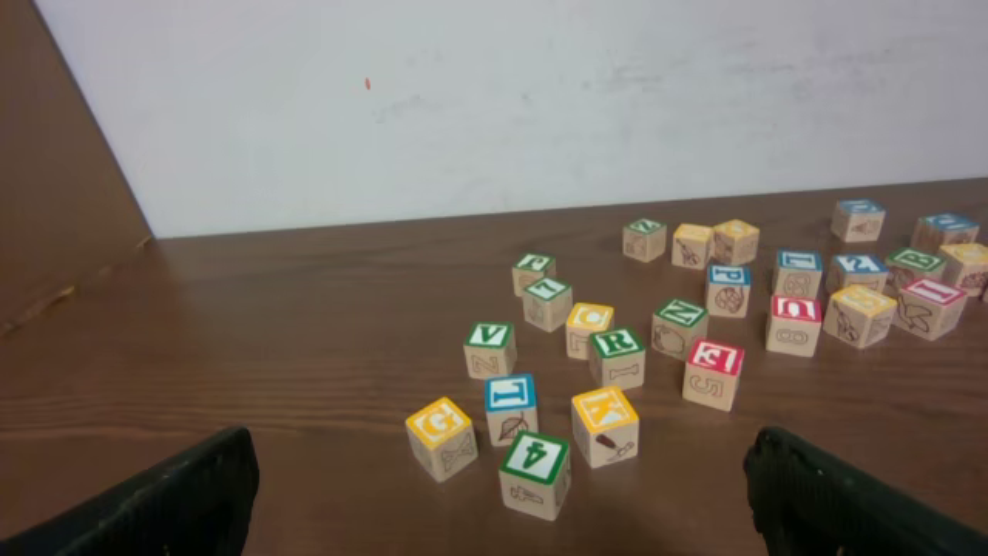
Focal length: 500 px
<question>Next, the distance between the cube seen at [536, 470] and the block seen at [440, 427]. Give it in inches.</question>
<answer>2.5</answer>
<question>Do you know how wide the block seen at [440, 427] is, in inches?</question>
<answer>1.5</answer>
<question>What's the distance to the cube seen at [536, 470] from the camera position, in inches?</question>
<answer>10.2</answer>
